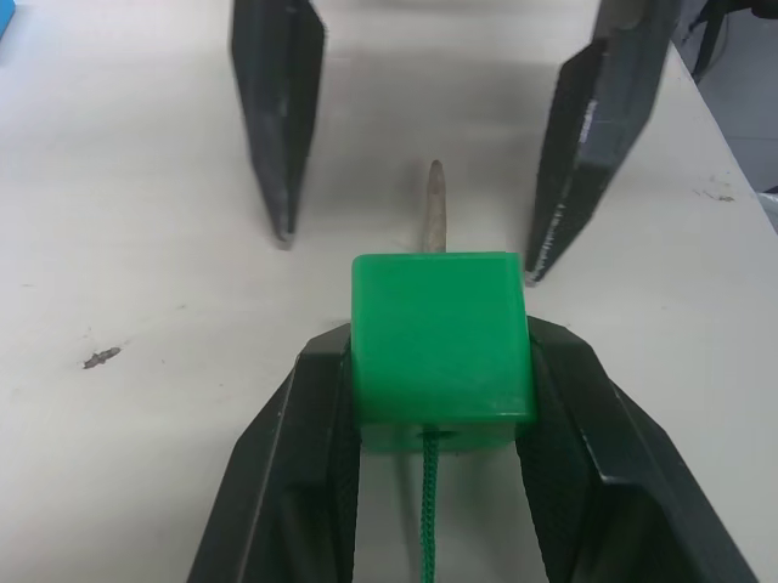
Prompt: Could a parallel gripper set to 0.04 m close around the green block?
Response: Yes

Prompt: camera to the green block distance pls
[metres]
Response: 0.073

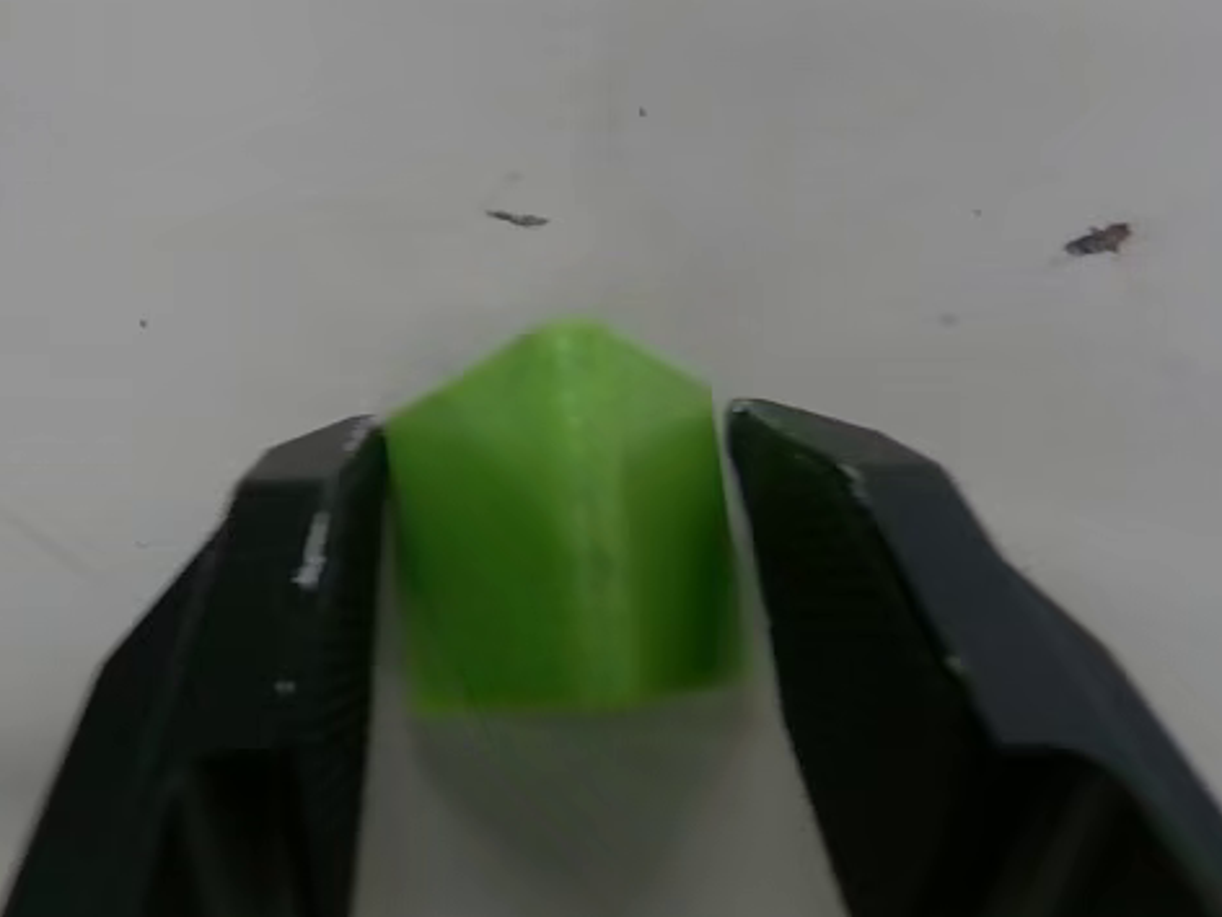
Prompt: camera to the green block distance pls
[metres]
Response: 0.080

